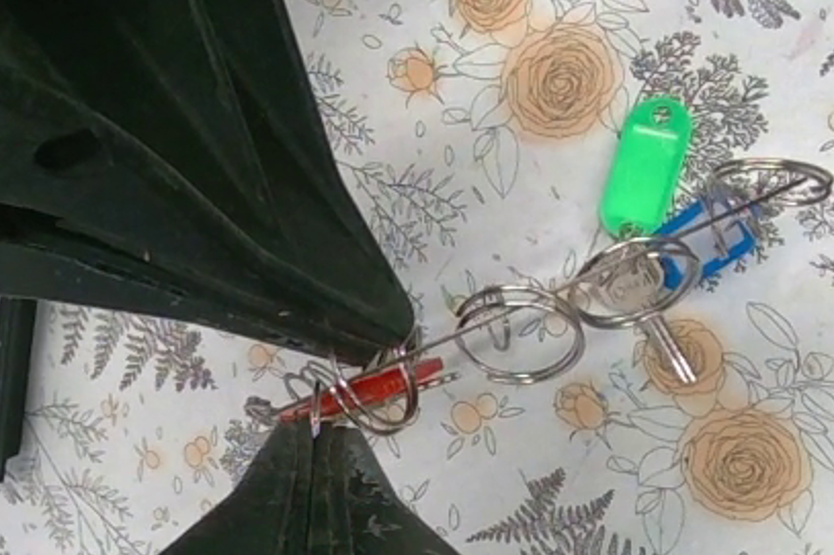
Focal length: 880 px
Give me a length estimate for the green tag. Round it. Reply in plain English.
2 in.
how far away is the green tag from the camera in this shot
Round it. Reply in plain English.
Maybe 12 in.
